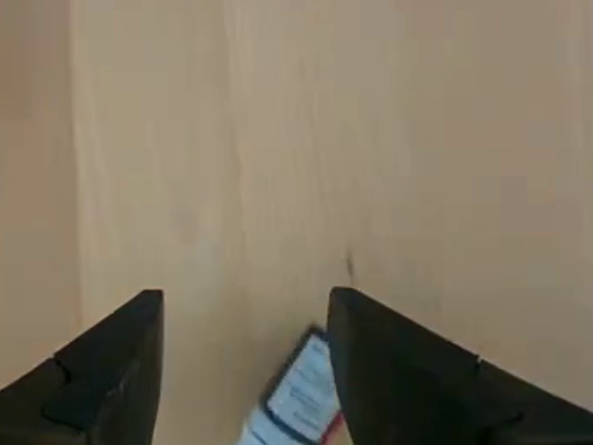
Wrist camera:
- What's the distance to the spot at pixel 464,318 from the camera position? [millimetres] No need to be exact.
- Close to 142 mm.
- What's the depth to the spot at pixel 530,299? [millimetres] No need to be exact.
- Maybe 142 mm.
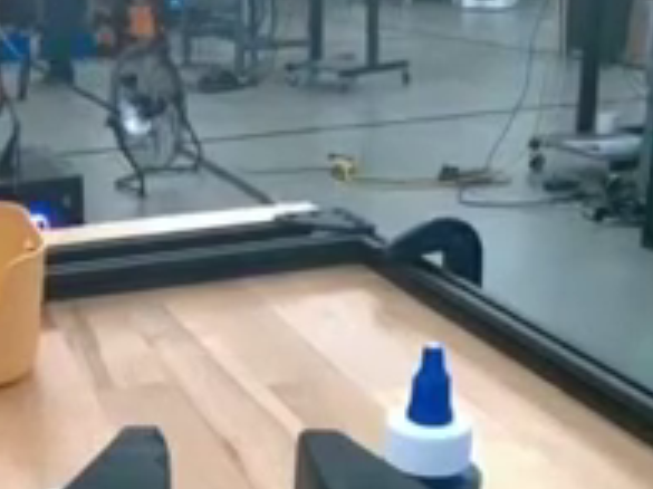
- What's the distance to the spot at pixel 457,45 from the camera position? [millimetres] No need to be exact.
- Close to 5110 mm.
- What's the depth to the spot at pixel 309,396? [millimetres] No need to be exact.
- Maybe 606 mm.
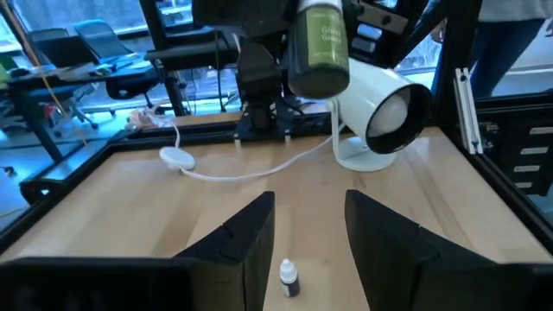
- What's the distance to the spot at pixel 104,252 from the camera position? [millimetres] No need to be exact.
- Close to 388 mm.
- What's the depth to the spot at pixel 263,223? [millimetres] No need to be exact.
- Maybe 79 mm.
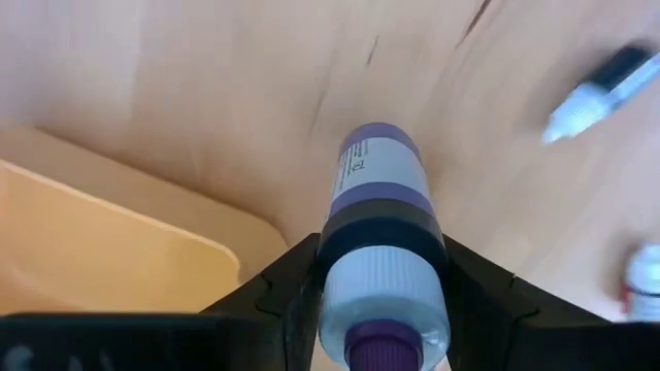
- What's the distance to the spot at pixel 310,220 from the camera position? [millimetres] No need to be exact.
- Close to 188 mm.
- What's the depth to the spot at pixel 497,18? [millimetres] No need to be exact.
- Maybe 148 mm.
